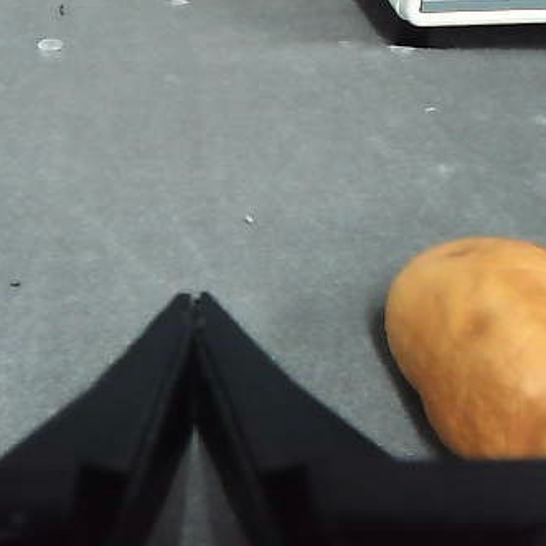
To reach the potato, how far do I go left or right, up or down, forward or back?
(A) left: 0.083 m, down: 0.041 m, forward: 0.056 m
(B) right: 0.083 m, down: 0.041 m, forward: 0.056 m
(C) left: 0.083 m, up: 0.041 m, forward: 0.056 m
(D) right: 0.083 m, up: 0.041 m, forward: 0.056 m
(B) right: 0.083 m, down: 0.041 m, forward: 0.056 m
